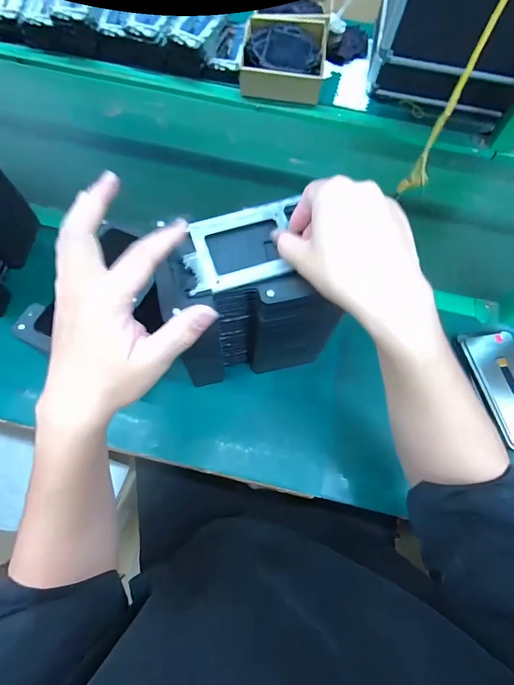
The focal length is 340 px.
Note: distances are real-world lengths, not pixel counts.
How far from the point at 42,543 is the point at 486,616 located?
13.11 inches

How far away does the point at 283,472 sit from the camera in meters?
0.447

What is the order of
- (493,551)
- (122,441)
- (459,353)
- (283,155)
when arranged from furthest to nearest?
(283,155) → (459,353) → (122,441) → (493,551)

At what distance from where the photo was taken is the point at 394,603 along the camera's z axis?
0.250 m

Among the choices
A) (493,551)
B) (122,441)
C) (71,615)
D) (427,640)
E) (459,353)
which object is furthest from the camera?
(459,353)

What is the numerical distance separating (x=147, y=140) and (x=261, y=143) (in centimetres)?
23.1

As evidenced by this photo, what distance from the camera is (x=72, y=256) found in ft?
0.788

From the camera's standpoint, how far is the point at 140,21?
70.2 cm

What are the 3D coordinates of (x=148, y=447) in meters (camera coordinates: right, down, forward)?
(-0.144, 0.139, 0.452)

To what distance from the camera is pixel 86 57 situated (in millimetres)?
731

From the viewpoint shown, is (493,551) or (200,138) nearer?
(493,551)

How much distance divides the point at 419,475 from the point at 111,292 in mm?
320

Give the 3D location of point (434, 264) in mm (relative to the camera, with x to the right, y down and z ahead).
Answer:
(350, -153, 672)

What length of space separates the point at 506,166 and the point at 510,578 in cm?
73.9

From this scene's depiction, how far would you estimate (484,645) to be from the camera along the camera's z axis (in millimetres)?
210

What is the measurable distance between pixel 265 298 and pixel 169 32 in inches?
28.23

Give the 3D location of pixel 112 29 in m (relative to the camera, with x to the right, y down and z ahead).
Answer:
(-0.296, -0.642, 0.700)

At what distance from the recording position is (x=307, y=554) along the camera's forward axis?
33.9cm

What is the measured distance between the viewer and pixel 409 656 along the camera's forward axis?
206 millimetres

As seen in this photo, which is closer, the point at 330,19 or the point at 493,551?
the point at 493,551

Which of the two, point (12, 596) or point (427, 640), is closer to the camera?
point (427, 640)

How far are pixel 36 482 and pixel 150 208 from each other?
0.548 m

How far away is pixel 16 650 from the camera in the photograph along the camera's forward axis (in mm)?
251
